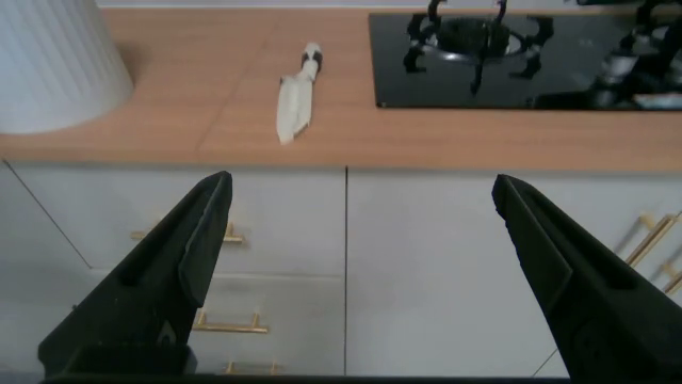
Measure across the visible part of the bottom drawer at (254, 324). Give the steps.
Real size ≈ 25.0 cm
Opposite edges: (204, 324), (343, 326)
Size in the image = √((343 - 204)² + (326 - 324)²) = 139 px
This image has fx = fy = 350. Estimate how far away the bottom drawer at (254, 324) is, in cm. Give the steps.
Depth = focal length × real size / size in the image = 350 × 25.0 / 139 = 62.9 cm
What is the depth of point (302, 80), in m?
0.448
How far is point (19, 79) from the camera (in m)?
0.348
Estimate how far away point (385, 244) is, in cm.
46.4
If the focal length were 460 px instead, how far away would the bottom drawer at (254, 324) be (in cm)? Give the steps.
Depth = focal length × real size / size in the image = 460 × 25.0 / 139 = 82.7 cm
